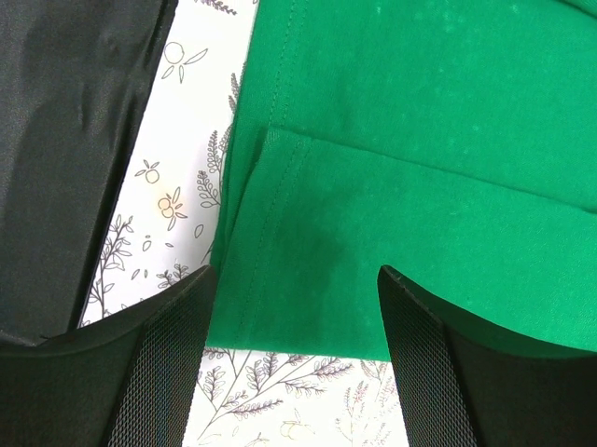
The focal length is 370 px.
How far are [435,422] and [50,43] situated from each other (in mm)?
185

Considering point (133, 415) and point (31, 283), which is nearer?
point (133, 415)

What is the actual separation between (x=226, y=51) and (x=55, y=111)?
0.240ft

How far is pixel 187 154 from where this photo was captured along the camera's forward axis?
0.516 ft

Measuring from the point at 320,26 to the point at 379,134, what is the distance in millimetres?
53

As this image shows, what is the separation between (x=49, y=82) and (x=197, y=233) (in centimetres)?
8.3

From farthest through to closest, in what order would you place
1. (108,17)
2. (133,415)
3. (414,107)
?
(414,107) → (108,17) → (133,415)

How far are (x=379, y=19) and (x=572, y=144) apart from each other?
0.12 meters

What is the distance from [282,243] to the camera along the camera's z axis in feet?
0.54

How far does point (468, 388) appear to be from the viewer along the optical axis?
2.74 inches

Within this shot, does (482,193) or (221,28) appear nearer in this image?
(221,28)

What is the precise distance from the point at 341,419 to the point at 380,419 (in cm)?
2.1

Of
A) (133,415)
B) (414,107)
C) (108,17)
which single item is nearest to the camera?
(133,415)

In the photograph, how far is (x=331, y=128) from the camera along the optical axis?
0.16 meters

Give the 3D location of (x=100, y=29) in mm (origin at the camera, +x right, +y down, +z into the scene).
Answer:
(-79, -79, 144)

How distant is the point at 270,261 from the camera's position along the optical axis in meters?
0.16

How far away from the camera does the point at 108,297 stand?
162 millimetres

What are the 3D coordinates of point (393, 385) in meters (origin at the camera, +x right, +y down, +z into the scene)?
(0.050, 0.084, 0.193)

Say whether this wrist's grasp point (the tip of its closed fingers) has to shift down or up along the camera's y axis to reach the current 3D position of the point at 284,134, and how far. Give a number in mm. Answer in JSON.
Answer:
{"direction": "up", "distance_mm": 57}

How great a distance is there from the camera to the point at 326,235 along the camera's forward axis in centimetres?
16.8

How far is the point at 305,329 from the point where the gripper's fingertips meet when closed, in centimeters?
3.5

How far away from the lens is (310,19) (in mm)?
155

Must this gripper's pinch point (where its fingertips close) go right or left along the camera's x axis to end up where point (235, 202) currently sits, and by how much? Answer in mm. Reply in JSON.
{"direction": "left", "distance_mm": 26}

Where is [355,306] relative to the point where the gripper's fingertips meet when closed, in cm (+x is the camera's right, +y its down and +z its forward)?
(2.9, 1.9, 2.7)

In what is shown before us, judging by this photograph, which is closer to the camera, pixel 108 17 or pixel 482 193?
pixel 108 17

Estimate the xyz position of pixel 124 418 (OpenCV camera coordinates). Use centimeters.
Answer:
(-3.6, 3.9, 7.4)

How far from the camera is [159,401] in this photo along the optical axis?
0.300 feet
